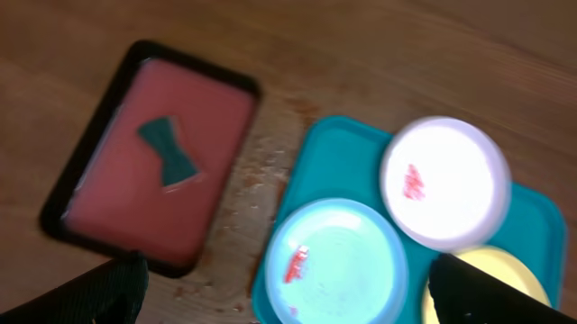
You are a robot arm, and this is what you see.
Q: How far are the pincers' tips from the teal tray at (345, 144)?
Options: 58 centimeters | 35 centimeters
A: 35 centimeters
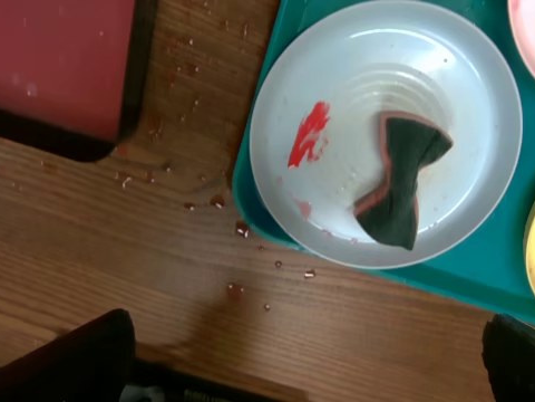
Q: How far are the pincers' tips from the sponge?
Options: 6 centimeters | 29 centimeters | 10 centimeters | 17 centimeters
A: 17 centimeters
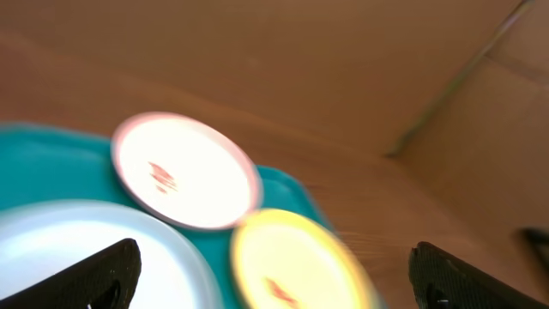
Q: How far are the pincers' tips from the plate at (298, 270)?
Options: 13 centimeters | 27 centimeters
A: 27 centimeters
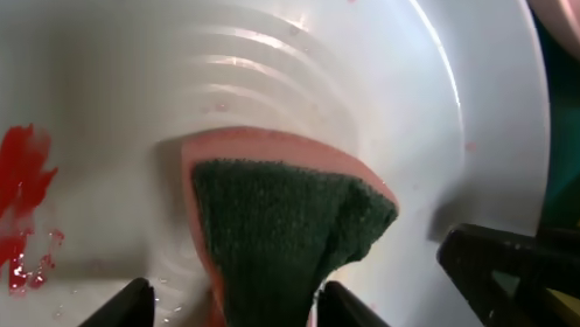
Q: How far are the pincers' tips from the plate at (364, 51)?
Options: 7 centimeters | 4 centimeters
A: 7 centimeters
